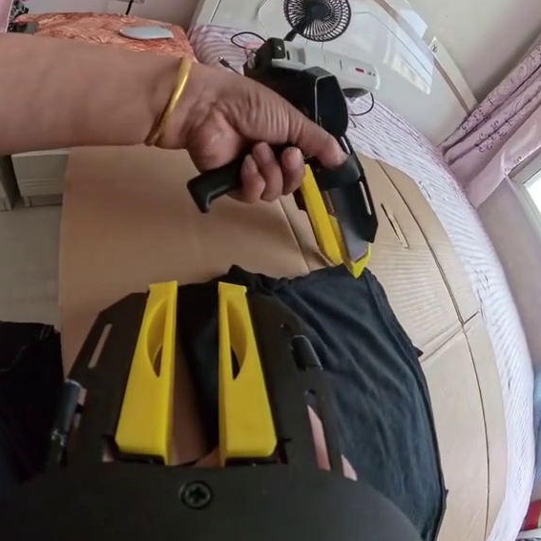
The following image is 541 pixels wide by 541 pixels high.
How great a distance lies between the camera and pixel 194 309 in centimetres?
27.7

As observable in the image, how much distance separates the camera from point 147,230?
30.8 centimetres

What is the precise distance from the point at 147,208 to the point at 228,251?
0.124 metres

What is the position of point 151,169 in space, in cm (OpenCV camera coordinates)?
(-17.1, -15.6, 35.8)

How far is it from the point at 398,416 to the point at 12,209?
160.6 centimetres

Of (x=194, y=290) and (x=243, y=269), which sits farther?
(x=243, y=269)

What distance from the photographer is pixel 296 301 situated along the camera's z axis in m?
0.338

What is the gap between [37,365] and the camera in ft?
0.670

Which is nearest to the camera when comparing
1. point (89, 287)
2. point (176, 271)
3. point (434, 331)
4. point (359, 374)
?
point (89, 287)

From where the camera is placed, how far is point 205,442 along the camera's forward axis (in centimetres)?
23.0

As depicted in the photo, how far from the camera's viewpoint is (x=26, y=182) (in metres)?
0.766

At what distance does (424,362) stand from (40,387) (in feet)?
2.210

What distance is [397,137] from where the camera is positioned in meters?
1.549

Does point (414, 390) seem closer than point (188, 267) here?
No

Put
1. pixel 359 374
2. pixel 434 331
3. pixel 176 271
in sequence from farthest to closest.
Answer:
pixel 434 331 > pixel 359 374 > pixel 176 271

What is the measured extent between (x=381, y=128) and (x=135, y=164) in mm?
1519

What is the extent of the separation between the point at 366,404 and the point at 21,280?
125.2cm

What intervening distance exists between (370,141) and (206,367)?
1.206 m

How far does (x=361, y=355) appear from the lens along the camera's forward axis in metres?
0.380

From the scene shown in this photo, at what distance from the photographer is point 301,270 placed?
413 mm

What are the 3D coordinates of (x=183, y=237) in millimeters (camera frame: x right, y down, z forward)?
(-111, -44, 332)

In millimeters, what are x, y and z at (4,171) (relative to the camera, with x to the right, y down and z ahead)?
(-1040, -445, 679)
